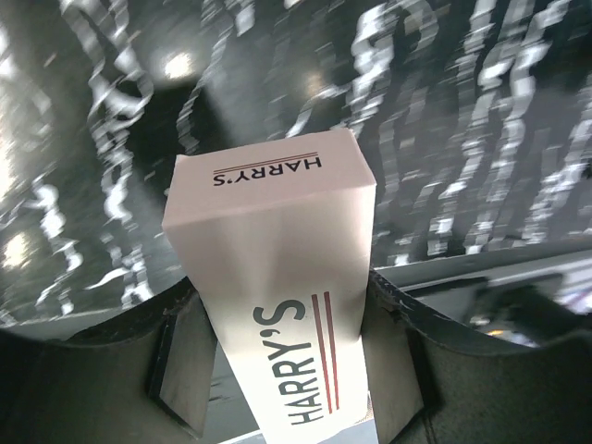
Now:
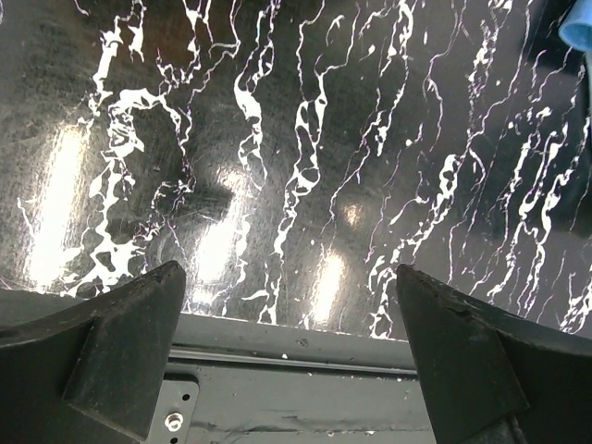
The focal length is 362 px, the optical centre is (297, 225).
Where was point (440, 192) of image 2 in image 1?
[357, 76]
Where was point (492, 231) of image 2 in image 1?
[443, 115]
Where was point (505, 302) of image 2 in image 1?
[464, 199]
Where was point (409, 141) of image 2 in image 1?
[291, 0]
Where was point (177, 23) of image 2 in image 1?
out of view
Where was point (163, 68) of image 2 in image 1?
out of view
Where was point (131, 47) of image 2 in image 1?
out of view
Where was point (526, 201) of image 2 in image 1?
[489, 62]
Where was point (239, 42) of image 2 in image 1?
out of view
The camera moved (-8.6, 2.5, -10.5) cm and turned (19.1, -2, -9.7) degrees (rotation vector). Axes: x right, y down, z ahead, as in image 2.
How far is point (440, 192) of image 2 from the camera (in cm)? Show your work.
Same point in image 1: (357, 76)
Lens distortion: small
Without the rotation = (357, 76) rotated by (-19.1, 2, 9.7) degrees = (378, 215)
Disparity in x = 378 − 440 = -62 px
Pixels from centre = 378 − 297 = 81 px
Depth = (focal length × move right − pixels from centre × move ahead) ÷ disparity = (362 × (-8.6) − 81 × (-10.5)) ÷ (-62) = (-3113.2 − (-850.5)) ÷ (-62) = -2262.7 ÷ (-62) = 36.5 cm
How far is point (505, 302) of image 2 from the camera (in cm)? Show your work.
Same point in image 1: (464, 199)
Lens distortion: small
Without the rotation = (464, 199) rotated by (-19.1, 2, 9.7) degrees = (479, 354)
Disparity in y = 354 − 302 = 52 px
Pixels from centre = 354 − 225 = 129 px
Depth = (focal length × move down − pixels from centre × move ahead) ÷ disparity = (362 × 2.5 − 129 × (-10.5)) ÷ 52 = (905 − (-1354.5)) ÷ 52 = 2259.5 ÷ 52 = 43.5 cm
